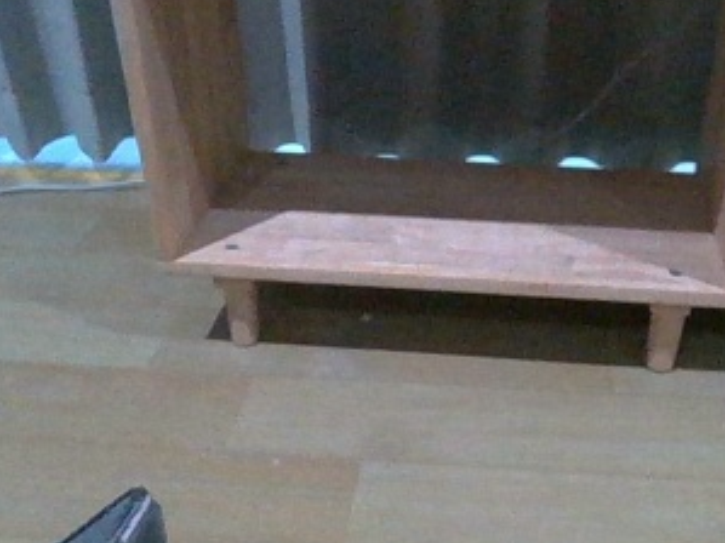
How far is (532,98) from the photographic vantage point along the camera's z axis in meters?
1.183

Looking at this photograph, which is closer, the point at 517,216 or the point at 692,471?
the point at 692,471

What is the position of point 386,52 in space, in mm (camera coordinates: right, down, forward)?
(32, -266, 1199)

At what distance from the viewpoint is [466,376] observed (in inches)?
39.58

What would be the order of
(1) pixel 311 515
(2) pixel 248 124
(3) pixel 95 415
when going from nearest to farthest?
(1) pixel 311 515 < (3) pixel 95 415 < (2) pixel 248 124

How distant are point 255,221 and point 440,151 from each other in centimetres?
29.3

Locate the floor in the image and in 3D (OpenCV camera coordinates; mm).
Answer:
[410,442], at (47, 164, 920)

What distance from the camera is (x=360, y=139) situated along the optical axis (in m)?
1.260

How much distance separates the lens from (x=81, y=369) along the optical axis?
1047 millimetres

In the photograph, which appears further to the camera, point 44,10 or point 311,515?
point 44,10

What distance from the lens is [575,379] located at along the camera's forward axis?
993 millimetres

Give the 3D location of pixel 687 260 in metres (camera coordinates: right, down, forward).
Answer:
(0.335, -0.011, 0.972)

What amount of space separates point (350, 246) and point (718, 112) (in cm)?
43.2

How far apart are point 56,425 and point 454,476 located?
39.3 cm

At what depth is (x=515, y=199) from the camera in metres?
1.105

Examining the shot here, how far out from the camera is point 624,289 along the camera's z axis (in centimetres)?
93.2

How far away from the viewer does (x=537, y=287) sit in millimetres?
949

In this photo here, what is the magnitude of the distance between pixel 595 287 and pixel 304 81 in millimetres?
485
